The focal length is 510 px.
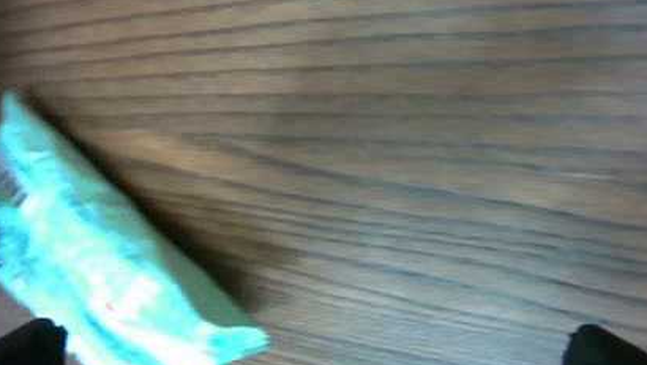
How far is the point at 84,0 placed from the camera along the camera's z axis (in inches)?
6.78

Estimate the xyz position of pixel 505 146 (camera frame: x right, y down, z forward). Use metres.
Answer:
(0.052, -0.010, 0.145)

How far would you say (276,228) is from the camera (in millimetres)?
181

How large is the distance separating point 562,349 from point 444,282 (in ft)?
0.139

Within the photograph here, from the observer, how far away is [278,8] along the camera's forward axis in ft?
0.497

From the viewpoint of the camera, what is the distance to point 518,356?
169 millimetres

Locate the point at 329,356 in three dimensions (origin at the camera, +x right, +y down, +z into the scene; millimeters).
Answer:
(2, 65, 196)

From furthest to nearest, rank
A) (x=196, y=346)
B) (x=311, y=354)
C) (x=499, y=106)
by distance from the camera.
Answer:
(x=311, y=354) → (x=196, y=346) → (x=499, y=106)

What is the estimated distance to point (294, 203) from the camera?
0.175 m

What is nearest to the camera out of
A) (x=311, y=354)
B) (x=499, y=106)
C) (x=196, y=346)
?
(x=499, y=106)

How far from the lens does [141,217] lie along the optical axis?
0.186 meters

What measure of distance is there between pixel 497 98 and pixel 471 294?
0.212 feet

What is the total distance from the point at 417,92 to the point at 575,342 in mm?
79

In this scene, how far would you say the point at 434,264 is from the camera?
16.7 centimetres

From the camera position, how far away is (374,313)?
18.1 centimetres

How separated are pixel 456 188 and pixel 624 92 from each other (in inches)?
2.02

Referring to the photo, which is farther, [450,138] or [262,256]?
[262,256]

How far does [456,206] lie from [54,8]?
153mm

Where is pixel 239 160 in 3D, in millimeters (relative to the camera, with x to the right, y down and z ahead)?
(-29, -8, 176)

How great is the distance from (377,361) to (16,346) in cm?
13.5

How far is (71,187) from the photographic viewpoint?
0.581 ft

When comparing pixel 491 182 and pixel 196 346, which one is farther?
pixel 196 346
